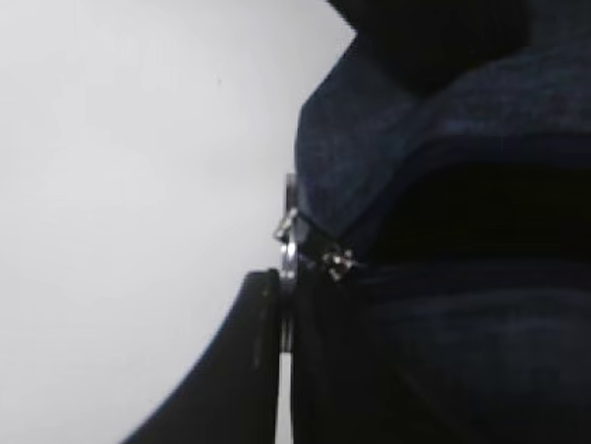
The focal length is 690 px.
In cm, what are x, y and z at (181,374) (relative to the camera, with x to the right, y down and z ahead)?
(-4.2, 5.6, 26.2)

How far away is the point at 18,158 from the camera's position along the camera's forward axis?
0.300 m

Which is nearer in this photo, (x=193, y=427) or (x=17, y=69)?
(x=193, y=427)

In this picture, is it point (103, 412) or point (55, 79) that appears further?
point (55, 79)

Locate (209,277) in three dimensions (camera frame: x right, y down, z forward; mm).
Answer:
(-34, 22, 279)

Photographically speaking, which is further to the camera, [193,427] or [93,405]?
[93,405]

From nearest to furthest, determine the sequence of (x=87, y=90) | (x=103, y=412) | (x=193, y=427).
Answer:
(x=193, y=427) < (x=103, y=412) < (x=87, y=90)

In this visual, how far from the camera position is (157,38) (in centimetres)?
33.8

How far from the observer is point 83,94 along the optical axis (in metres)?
0.319

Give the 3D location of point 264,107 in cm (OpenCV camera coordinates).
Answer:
(-1.5, -5.4, 32.0)

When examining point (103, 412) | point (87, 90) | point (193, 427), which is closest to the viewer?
point (193, 427)

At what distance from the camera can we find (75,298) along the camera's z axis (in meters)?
0.273

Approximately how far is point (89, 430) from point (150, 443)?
19.6 cm

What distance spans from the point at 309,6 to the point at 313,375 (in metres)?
0.299

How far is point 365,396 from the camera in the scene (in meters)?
0.080

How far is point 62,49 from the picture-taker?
1.087 feet

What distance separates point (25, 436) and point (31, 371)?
0.022m

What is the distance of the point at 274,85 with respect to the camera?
0.327 meters

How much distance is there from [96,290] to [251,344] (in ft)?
0.648

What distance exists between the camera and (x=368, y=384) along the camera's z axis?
83 mm

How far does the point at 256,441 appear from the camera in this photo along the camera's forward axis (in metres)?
0.072

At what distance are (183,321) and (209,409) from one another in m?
0.197

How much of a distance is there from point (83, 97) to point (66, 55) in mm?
28
